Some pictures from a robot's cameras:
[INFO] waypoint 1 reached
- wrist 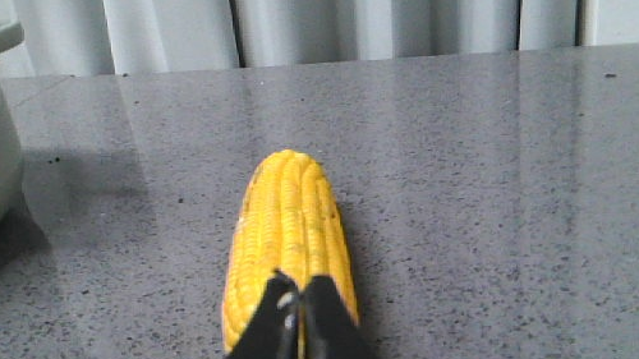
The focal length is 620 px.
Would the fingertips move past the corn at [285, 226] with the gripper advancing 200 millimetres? Yes.
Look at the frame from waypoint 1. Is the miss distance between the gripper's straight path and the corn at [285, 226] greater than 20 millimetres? Yes.
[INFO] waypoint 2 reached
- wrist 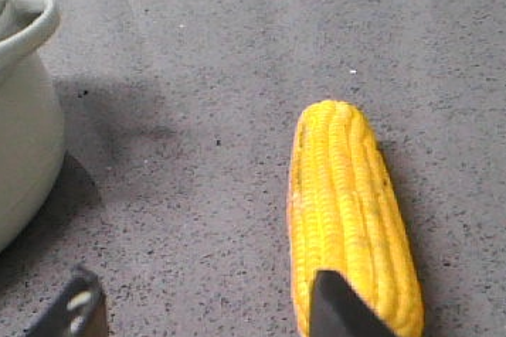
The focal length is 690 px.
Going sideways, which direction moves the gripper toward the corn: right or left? Right.
